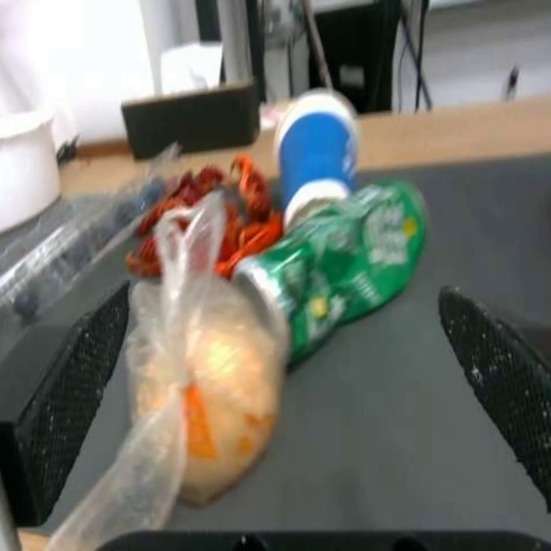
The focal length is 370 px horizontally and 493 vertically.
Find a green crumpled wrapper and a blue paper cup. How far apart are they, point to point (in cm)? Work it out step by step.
Green crumpled wrapper: at (342, 260), depth ≈ 24.6 cm
Blue paper cup: at (314, 148), depth ≈ 34.9 cm
Gap across the image ≈ 8.3 cm
Depth gap = 34.9 - 24.6 = 10.3 cm
Total distance = sqrt(gap across the image^2 + depth gap^2) = sqrt(8.3^2 + 10.3^2) = 13.2 cm
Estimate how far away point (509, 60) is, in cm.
215.9
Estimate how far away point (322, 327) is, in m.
0.239
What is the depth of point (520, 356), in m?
0.085
